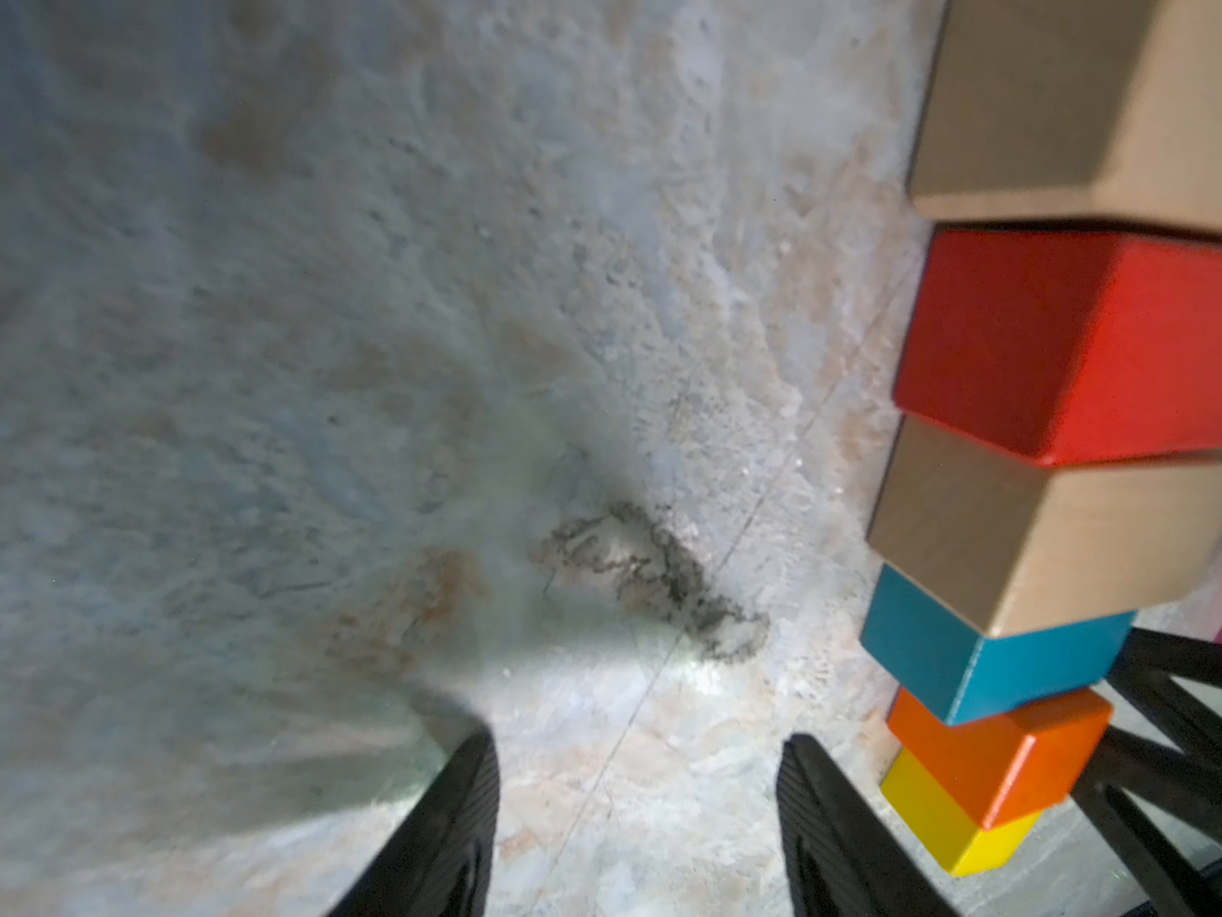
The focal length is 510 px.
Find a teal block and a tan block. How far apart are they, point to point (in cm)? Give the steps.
Teal block: at (971, 676), depth ≈ 9.8 cm
Tan block: at (1037, 549), depth ≈ 8.1 cm
Difference across the image ≈ 2.5 cm
Depth difference = 9.8 − 8.1 = 1.7 cm
Straight-line distance = √(difference across the image² + depth difference²) = √(2.5² + 1.7²) = 3.0 cm
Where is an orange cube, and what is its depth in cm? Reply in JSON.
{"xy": [1007, 762], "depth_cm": 10.9}
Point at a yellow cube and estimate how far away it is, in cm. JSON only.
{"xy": [966, 848], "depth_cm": 12.7}
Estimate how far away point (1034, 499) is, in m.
0.079
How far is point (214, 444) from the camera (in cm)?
6.3
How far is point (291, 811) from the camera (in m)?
0.086
